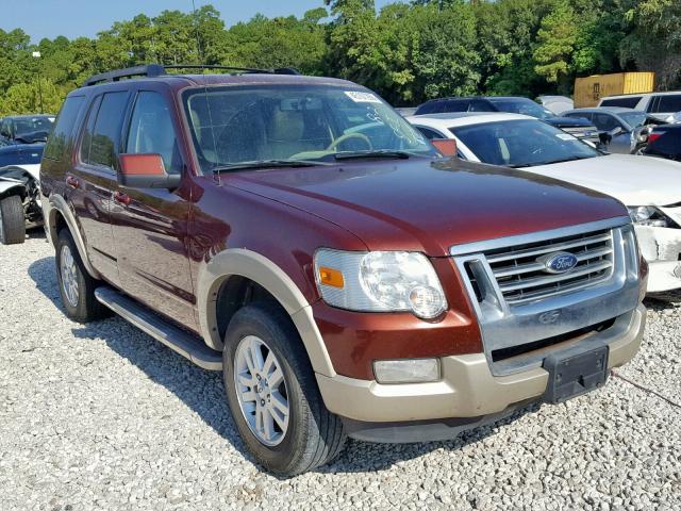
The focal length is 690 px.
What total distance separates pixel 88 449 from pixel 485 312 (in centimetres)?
224

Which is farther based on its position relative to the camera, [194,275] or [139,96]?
[139,96]

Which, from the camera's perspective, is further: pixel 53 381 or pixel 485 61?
pixel 485 61

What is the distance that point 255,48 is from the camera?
230ft

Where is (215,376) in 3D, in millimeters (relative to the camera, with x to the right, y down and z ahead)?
(-811, 783, 4496)

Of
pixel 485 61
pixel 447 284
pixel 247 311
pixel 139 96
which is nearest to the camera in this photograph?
pixel 447 284

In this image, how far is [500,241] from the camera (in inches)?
108

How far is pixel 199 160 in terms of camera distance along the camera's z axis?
369 cm

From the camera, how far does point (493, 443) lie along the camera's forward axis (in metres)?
3.49

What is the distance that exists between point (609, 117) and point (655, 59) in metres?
23.8

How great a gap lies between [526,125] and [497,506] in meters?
4.87

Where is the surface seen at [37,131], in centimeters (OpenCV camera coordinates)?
(-722, -296, 1653)

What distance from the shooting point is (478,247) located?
270 centimetres

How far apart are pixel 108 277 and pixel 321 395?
260 cm

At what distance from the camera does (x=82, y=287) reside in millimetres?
5480

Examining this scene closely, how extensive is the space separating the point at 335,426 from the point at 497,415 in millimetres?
686

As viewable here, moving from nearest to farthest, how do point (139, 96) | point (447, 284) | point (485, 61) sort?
point (447, 284)
point (139, 96)
point (485, 61)

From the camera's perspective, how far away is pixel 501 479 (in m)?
3.17

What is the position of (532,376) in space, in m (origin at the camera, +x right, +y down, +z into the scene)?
(0.76, 0.48, 2.75)

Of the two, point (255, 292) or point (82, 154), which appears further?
point (82, 154)

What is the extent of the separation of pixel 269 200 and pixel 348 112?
141cm

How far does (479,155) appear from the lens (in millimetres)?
6473

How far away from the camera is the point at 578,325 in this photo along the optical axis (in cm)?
293
